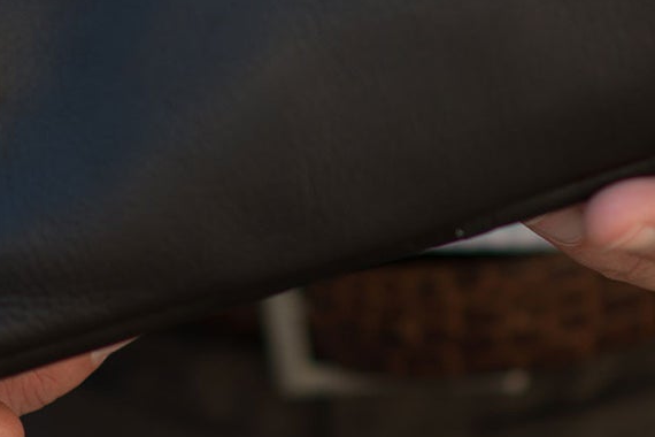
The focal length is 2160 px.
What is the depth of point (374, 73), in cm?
39.3
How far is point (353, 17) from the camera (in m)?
0.392
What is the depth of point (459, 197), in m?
0.396
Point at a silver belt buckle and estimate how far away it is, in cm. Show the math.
Position in the image: (352, 382)
Edges: (266, 342), (521, 395)
Span in the image = sqrt((521 - 266)^2 + (395 - 342)^2) = 260 px
True span ≈ 6.1 cm
Depth = focal length * true span / span in the image = 2160 * 6.1 / 260 = 50.7 cm
